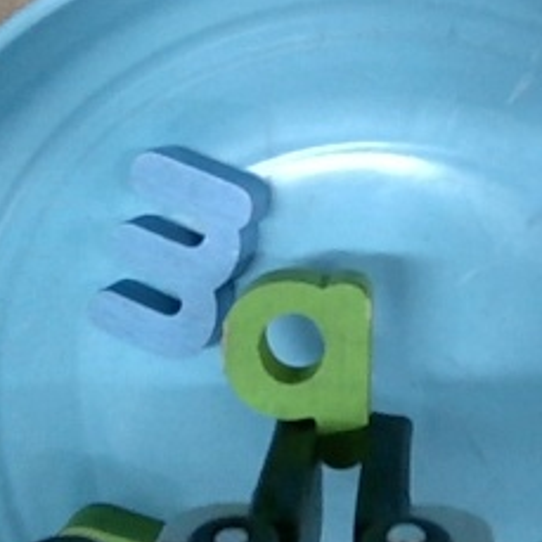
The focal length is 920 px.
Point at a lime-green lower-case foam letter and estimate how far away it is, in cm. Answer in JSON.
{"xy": [297, 349], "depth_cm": 16.7}
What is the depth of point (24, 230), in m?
0.17
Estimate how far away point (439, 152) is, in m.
0.16
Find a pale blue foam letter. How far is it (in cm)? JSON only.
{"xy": [178, 252], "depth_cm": 16.6}
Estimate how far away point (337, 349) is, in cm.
15.2
